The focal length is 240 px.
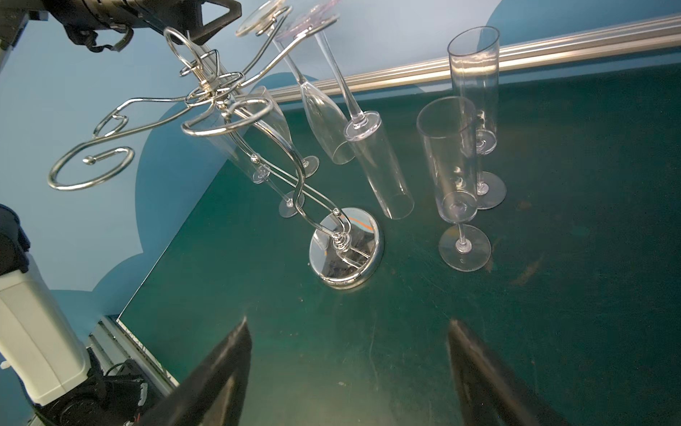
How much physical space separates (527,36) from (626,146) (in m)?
0.241

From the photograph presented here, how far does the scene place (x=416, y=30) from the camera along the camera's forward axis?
483 mm

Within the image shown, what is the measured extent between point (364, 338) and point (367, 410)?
7.8 centimetres

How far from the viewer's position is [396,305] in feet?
1.235

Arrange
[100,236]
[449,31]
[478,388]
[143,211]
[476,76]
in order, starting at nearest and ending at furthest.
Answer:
[478,388] < [476,76] < [449,31] < [100,236] < [143,211]

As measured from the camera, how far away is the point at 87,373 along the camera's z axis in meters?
0.386

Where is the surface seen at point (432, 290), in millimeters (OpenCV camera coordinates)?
(136, 105, 365)

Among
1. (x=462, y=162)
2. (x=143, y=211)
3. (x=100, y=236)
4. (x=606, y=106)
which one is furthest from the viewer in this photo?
(x=143, y=211)

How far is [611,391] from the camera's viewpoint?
0.828 ft

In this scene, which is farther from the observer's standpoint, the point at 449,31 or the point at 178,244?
the point at 178,244

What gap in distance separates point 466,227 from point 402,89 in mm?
381

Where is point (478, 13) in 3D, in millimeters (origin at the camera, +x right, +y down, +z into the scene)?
(257, -346, 419)

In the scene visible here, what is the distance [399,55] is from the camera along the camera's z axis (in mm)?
541

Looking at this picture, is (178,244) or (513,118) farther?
(178,244)

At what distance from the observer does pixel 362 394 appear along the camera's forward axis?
34.3 centimetres

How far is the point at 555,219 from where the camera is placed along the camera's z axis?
1.109 ft

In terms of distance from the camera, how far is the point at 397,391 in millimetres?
328

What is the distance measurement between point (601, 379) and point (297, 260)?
1.417ft

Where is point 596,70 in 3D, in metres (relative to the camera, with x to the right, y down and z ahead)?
(0.458, -0.238, 0.407)

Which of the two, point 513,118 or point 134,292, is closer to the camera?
point 513,118

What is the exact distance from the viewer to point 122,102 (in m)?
0.632

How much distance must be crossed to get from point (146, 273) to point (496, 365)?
3.034 feet

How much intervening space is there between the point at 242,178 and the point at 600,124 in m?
0.796
